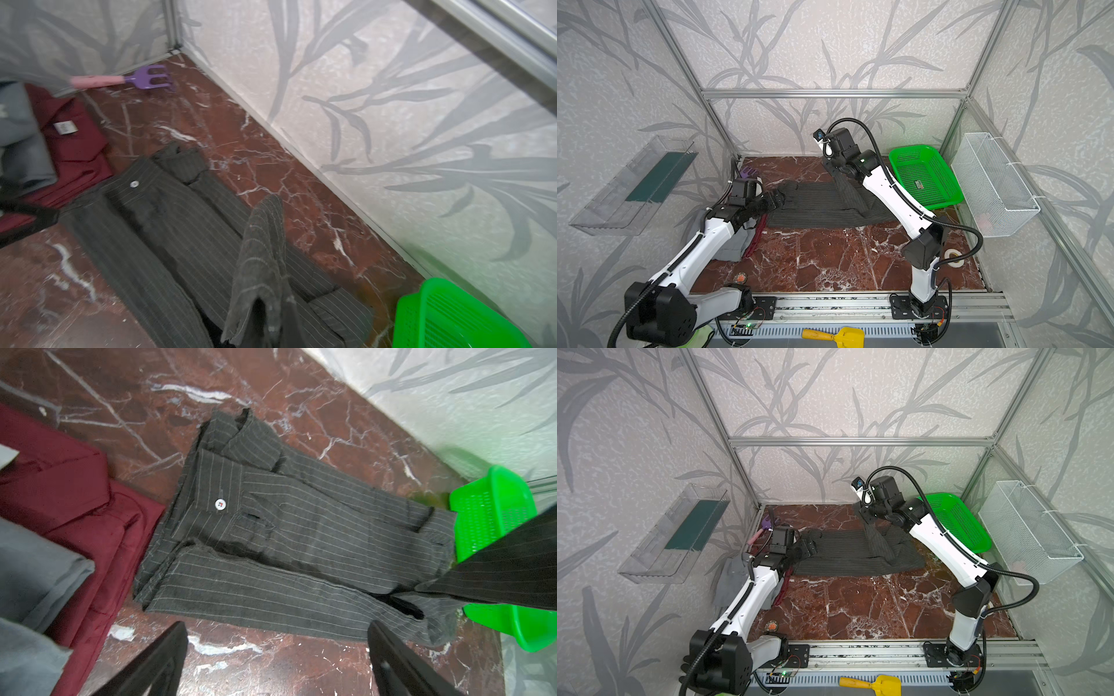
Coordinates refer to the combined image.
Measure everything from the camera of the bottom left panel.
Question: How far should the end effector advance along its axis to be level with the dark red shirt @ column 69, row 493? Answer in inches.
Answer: 4 inches from the fingertips.

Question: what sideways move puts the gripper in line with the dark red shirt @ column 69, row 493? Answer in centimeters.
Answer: Probably 18 centimeters to the left.

